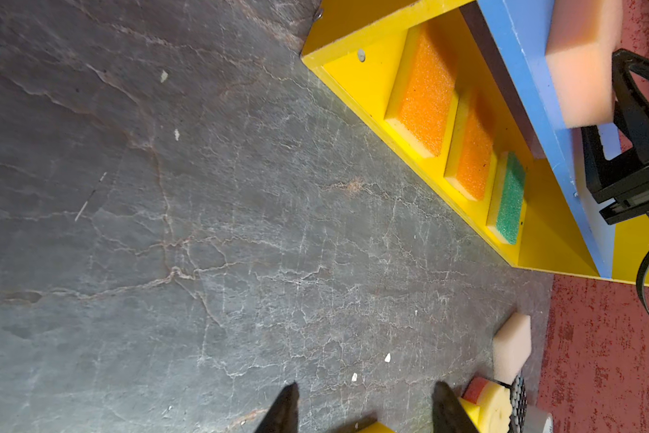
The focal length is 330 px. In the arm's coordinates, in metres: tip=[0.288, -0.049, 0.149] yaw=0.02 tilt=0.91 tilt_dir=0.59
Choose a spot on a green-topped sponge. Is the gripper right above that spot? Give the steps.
Green-topped sponge: pixel (505, 208)
Where the gripper would land: (183, 305)
Gap right in the picture ≈ 0.413 m
Gap up in the picture ≈ 0.049 m
Picture right, in the arm's axes = (cos(yaw), sin(yaw)) = (cos(0.02), sin(0.02)) = (1.000, 0.020)
Picture up, in the arm's axes = (-sin(yaw), cos(yaw)) = (-0.020, 1.000)
Move = gap right × picture right + gap up × picture up = 0.413 × (1.000, 0.020) + 0.049 × (-0.020, 1.000) = (0.412, 0.057) m
New position = tip + move = (0.288, -0.049) + (0.412, 0.057) = (0.700, 0.008) m
Distance to move = √(0.412² + 0.057²) = 0.416 m
Lined up (within 0.02 m)? 0.416 ≥ 0.02, so no
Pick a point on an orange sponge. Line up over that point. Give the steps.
Orange sponge: pixel (422, 103)
Where the gripper would land: (183, 305)
Gap right in the picture ≈ 0.196 m
Gap up in the picture ≈ 0.142 m
Picture right, in the arm's axes = (cos(yaw), sin(yaw)) = (cos(0.02), sin(0.02)) = (1.000, 0.020)
Picture up, in the arm's axes = (-sin(yaw), cos(yaw)) = (-0.020, 1.000)
Move = gap right × picture right + gap up × picture up = 0.196 × (1.000, 0.020) + 0.142 × (-0.020, 1.000) = (0.193, 0.146) m
New position = tip + move = (0.288, -0.049) + (0.193, 0.146) = (0.481, 0.097) m
Distance to move = √(0.193² + 0.146²) = 0.242 m
Lined up already (within 0.02 m)? 0.242 ≥ 0.02, so no
